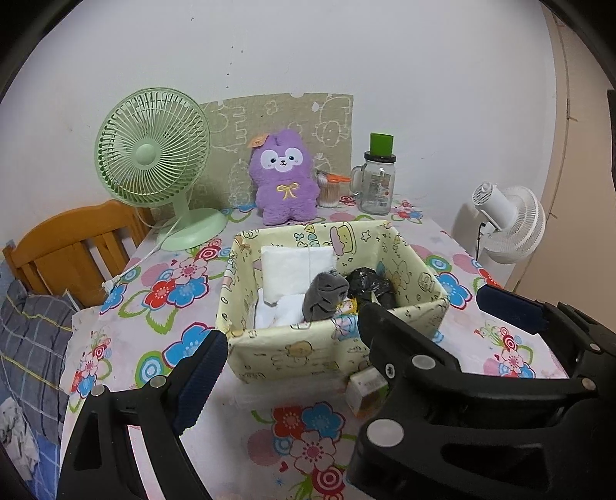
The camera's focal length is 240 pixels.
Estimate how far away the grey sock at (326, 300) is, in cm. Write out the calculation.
True size ≈ 3.4 cm
Endpoints: (308, 288), (337, 307)
Apparent size = √((337 - 308)² + (307 - 288)²) = 35 px
Depth = focal length × true size / apparent size = 240 × 3.4 / 35 = 23.3 cm
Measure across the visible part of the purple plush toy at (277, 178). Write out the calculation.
True size ≈ 13.2 cm
Endpoints: (254, 184), (313, 171)
Apparent size = √((313 - 254)² + (184 - 171)²) = 60 px
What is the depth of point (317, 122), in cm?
50.6
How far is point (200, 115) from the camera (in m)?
0.297
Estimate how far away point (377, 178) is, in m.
0.484
